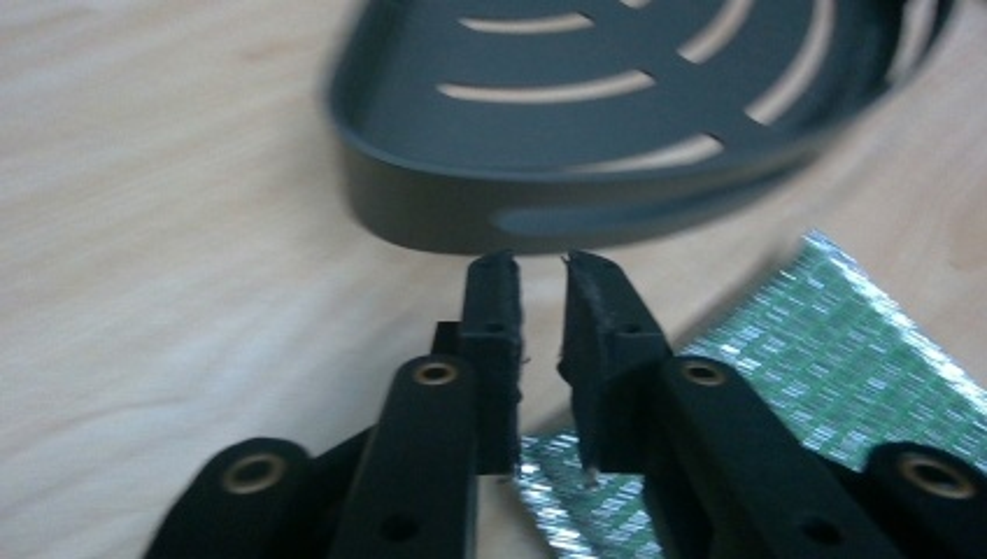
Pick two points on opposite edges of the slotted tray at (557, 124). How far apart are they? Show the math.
Physical span ≈ 15.0 cm
Opposite edges: (336, 126), (843, 126)
Apparent span = 843 − 336 = 507 px
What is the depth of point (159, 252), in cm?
15.0
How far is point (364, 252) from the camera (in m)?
0.158
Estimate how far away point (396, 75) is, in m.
0.191
